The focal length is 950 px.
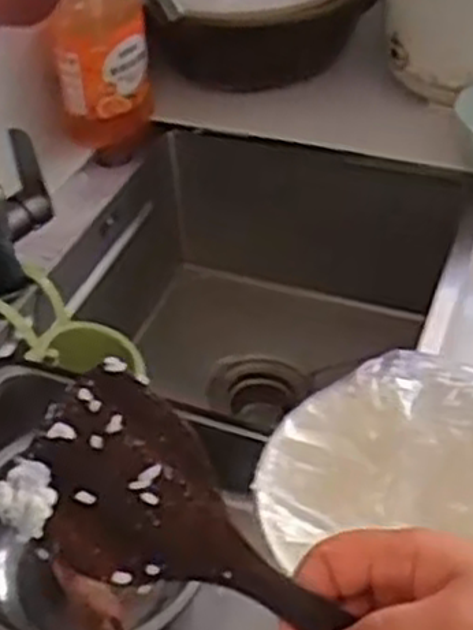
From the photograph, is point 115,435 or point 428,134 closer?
point 115,435

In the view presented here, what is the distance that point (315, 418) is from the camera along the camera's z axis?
2.168ft

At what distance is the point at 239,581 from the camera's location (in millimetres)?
387

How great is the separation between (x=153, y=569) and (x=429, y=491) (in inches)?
12.65

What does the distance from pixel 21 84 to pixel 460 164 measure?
0.489 metres

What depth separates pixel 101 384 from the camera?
383 mm

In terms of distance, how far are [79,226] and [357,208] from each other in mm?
358

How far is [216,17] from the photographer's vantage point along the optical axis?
1148 millimetres

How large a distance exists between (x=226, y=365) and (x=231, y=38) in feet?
1.292

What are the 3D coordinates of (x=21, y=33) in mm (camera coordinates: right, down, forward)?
(-225, -294, 962)

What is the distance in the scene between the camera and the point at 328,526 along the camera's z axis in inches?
24.89

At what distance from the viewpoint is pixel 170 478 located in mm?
387

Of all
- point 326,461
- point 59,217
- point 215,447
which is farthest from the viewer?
point 59,217

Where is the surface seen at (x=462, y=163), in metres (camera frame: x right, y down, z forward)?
(0.249, -0.167, 1.056)

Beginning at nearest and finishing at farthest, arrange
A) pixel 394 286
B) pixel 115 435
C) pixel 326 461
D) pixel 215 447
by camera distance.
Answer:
pixel 115 435, pixel 326 461, pixel 215 447, pixel 394 286

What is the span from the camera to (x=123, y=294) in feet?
4.104

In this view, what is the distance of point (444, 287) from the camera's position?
112.4 cm

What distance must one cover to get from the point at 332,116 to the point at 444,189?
0.156 meters

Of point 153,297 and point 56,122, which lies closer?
point 56,122

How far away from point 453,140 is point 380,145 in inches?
3.22

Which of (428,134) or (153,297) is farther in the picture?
(153,297)

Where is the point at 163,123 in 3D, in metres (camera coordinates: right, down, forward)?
(-0.091, -0.239, 1.173)

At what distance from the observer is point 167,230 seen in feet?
3.936
